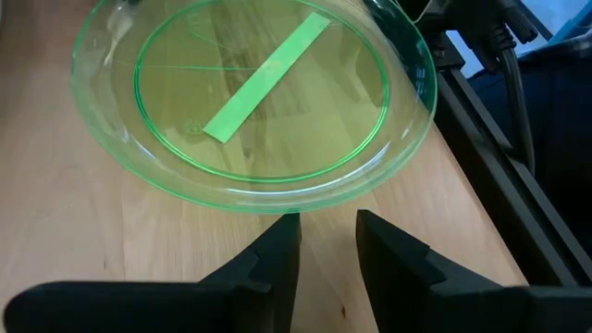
The distance between the camera and the lime plate located at (259, 102) comes out to 0.134 metres.
For the jaws to point directly at the lime plate located at (259, 102), the camera frame direction is up.
The horizontal offset in the image from the tool tip to the lime plate located at (259, 102) is 0.028 metres to the left.
